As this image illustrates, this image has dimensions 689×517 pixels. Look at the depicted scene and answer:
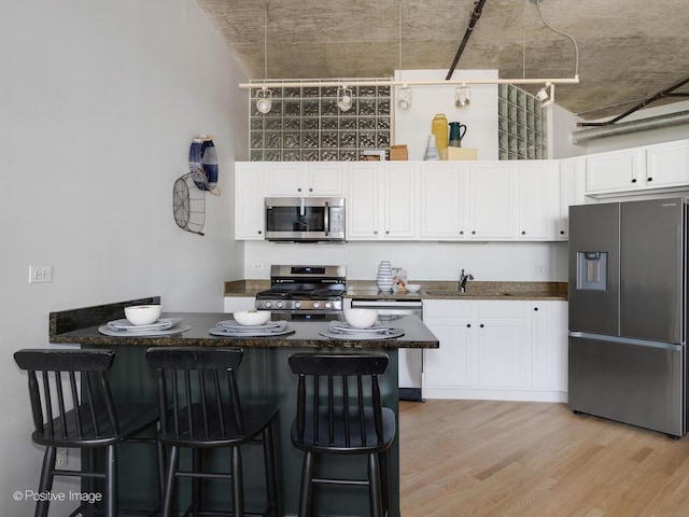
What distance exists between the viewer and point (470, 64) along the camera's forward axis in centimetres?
406

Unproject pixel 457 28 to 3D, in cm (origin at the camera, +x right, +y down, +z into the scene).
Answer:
(92, -189, 346)

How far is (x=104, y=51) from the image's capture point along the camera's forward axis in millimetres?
2174

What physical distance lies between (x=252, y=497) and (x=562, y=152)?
4.81m

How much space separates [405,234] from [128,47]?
264 centimetres

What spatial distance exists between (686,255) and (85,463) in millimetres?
3776

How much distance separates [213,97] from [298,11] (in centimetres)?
98

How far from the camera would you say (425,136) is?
14.0 feet

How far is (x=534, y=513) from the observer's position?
6.75ft

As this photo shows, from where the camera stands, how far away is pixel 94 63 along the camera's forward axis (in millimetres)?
2096

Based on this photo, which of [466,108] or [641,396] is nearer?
[641,396]

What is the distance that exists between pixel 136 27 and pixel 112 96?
527mm

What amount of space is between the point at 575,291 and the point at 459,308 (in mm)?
919

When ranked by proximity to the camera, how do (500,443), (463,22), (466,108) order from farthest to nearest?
(466,108) → (463,22) → (500,443)

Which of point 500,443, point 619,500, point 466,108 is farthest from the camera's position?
point 466,108

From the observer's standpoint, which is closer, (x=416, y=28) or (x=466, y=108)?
(x=416, y=28)

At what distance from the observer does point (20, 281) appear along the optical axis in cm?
169

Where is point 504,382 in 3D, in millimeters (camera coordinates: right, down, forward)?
(1378, 1072, 3633)

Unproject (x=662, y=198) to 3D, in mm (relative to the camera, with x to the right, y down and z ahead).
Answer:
(2354, -442, 3117)

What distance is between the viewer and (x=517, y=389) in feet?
11.9

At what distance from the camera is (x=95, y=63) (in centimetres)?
210

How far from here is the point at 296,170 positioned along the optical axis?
4.11 m

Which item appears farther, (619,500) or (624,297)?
(624,297)
